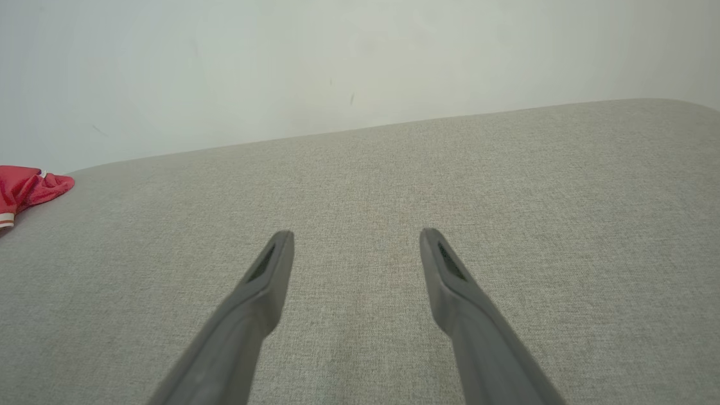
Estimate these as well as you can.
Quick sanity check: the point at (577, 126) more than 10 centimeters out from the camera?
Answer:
Yes
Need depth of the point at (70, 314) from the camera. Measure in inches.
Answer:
9.2 inches
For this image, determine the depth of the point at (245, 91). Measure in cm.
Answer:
63.0 centimeters
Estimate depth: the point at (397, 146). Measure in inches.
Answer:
14.3 inches
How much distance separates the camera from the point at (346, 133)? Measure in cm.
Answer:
44.7 centimeters
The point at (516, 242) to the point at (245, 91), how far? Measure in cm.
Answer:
58.3 centimeters
